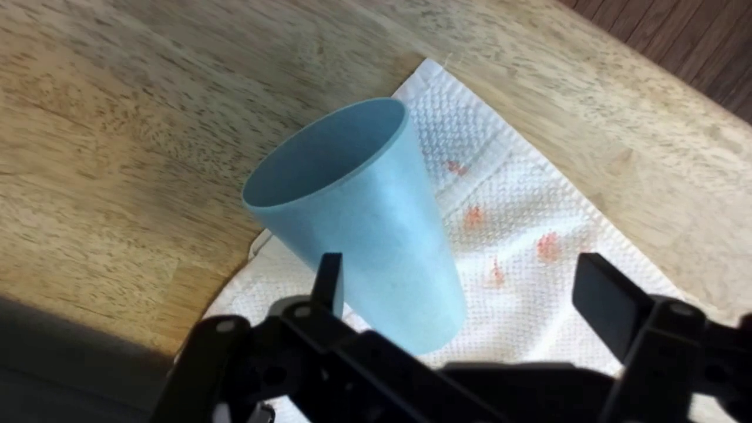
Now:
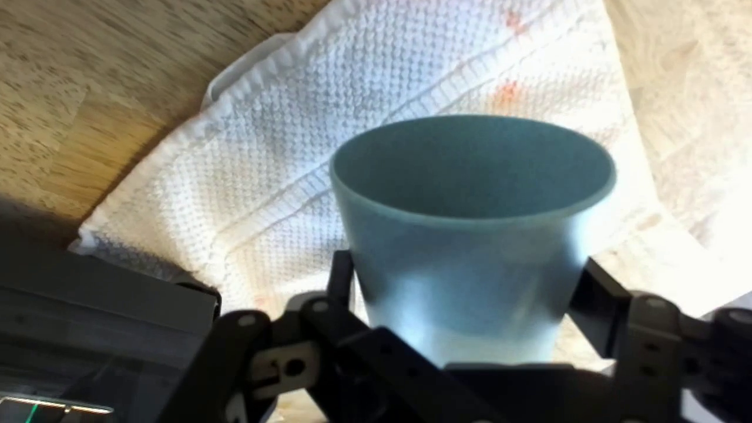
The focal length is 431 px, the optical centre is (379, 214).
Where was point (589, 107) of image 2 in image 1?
[553, 216]
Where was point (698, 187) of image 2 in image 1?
[724, 273]
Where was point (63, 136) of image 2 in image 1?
[165, 293]
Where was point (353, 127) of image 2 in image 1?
[356, 260]
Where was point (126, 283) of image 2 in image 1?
hidden
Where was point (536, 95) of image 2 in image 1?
[499, 214]
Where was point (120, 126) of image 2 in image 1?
[198, 281]
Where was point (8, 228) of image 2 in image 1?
[132, 364]
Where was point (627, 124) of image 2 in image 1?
[599, 224]
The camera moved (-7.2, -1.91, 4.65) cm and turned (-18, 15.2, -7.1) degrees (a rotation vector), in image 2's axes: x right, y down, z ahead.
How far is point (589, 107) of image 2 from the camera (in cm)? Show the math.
In image 1: (553, 216)
Lens distortion: small
With the camera's turn undone = (553, 216) rotated by (18, -15.2, 7.1) degrees = (441, 95)
Shift in x = 441 − 589 = -148 px
Pixels from centre = 441 − 379 = 62 px
Depth = (focal length × move right − pixels from centre × move ahead) ÷ shift = (431 × (-7.2) − 62 × 4.65) ÷ (-148) = (-3103.2 − 288.3) ÷ (-148) = -3391.5 ÷ (-148) = 22.9 cm
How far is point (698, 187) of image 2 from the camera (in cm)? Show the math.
In image 1: (724, 273)
Lens distortion: small
With the camera's turn undone = (724, 273) rotated by (18, -15.2, 7.1) degrees = (564, 167)
Shift in x = 564 − 698 = -134 px
Pixels from centre = 564 − 379 = 185 px
Depth = (focal length × move right − pixels from centre × move ahead) ÷ shift = (431 × (-7.2) − 185 × 4.65) ÷ (-134) = (-3103.2 − 860.25) ÷ (-134) = -3963.45 ÷ (-134) = 29.6 cm
